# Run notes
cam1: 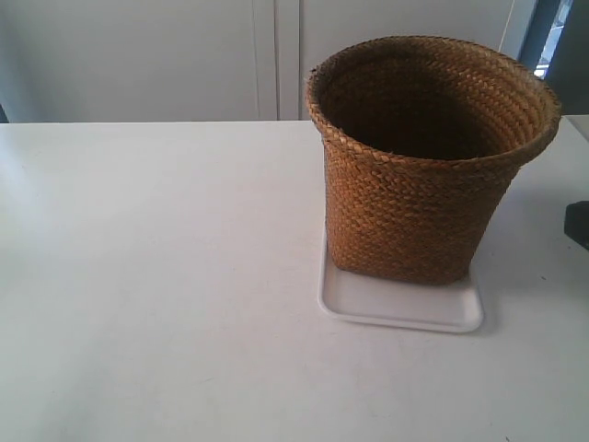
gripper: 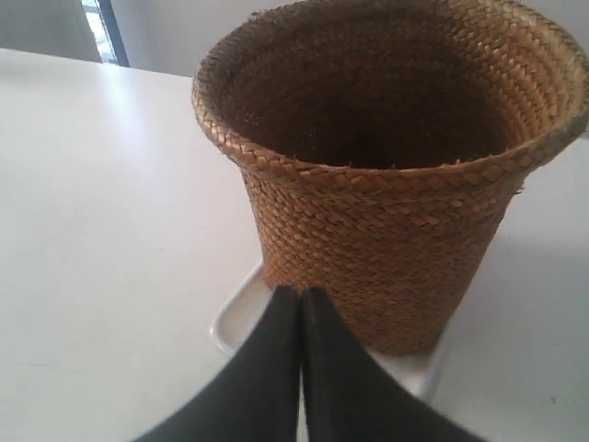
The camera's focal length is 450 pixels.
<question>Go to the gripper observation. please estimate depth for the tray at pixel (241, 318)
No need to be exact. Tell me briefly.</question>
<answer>The depth is 42 cm.</answer>
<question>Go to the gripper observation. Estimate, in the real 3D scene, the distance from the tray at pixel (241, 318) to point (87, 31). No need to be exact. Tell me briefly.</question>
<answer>It's about 120 cm.</answer>
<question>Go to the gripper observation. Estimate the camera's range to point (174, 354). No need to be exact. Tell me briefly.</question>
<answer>Depth: 40 cm.</answer>
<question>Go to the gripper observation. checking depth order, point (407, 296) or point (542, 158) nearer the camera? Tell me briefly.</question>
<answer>That's point (542, 158).</answer>
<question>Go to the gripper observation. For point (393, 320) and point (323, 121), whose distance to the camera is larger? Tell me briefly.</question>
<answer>I'd go with point (323, 121).</answer>
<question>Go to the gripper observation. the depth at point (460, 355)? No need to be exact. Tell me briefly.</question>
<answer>Looks like 40 cm.</answer>
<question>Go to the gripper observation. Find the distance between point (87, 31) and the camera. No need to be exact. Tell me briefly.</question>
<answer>About 132 cm.</answer>
